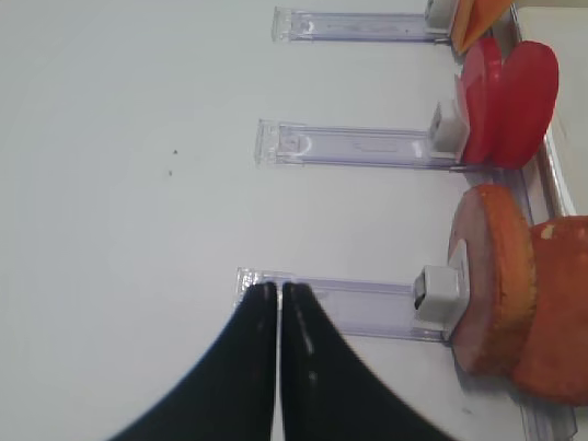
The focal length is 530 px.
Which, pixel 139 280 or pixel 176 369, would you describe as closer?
pixel 176 369

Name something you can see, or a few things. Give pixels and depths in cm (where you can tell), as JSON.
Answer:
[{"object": "bench", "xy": [89, 162], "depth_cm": 40.3}, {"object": "clear holder", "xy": [362, 308]}]

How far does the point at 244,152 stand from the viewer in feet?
1.322

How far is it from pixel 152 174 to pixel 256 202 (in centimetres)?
8.3

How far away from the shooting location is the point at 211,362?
85 mm

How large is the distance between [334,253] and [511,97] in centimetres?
14.5

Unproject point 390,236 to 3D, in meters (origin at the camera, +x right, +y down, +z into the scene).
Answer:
(0.064, 0.011, 0.361)

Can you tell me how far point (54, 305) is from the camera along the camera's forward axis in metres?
0.341

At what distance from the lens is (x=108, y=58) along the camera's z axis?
468 mm

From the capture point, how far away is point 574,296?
27.4cm

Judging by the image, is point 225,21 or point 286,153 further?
point 225,21

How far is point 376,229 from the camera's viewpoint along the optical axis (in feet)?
1.195

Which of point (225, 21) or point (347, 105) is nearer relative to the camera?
point (347, 105)

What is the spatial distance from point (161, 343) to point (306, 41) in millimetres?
288

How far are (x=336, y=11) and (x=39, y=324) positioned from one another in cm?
36.1

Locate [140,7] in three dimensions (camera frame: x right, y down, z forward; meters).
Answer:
(-0.149, -0.208, 0.507)

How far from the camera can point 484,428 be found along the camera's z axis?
0.301 meters

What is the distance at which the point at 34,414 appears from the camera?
307 millimetres
